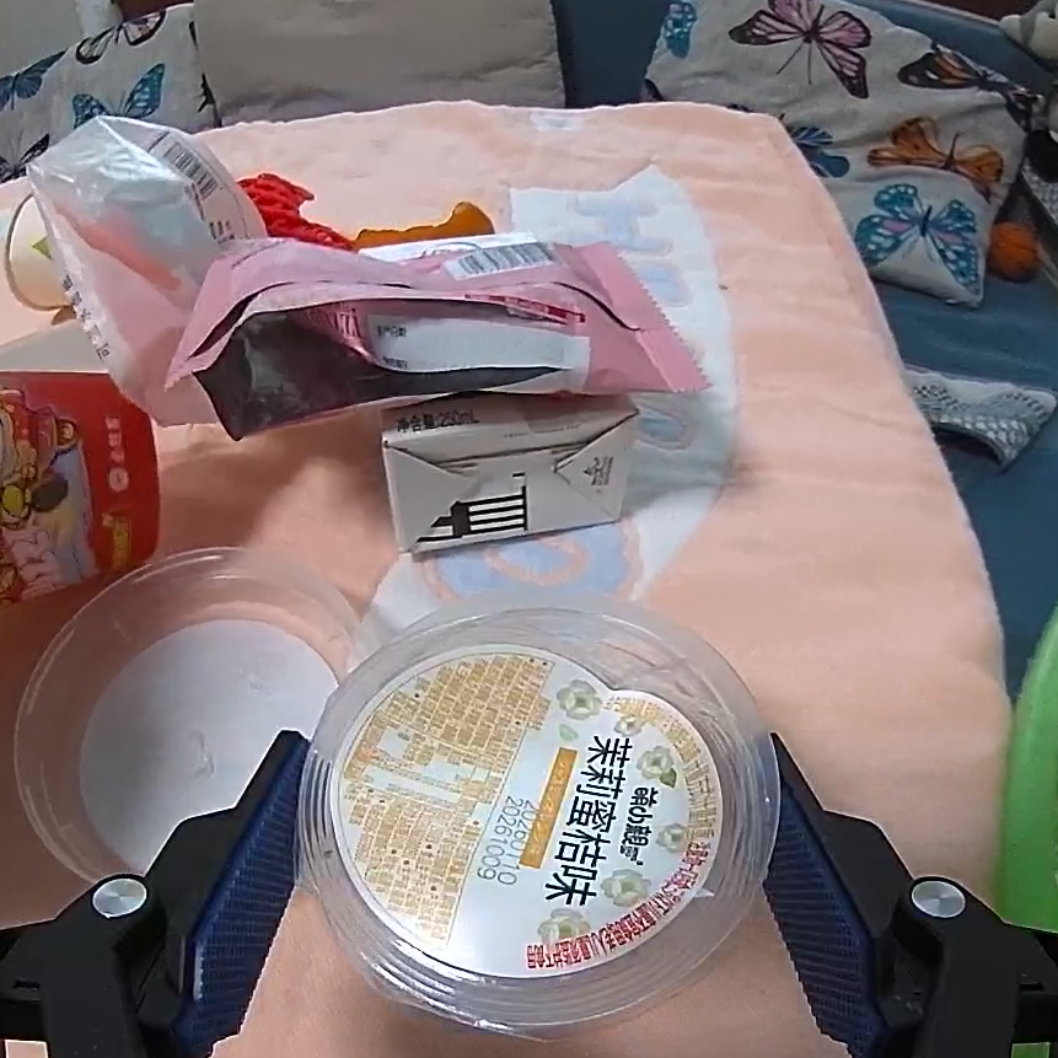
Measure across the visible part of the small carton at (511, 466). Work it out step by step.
True size ≈ 6.4 cm
Opposite edges: (386, 483), (632, 450)
Apparent size = √((632 − 386)² + (483 − 450)²) = 248 px
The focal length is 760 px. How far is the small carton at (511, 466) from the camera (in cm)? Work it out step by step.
Distance from the camera = focal length × true size / apparent size = 760 × 6.4 / 248 = 19.6 cm
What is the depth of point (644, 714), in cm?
11.0
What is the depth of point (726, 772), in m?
0.101
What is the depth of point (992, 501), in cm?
60.9
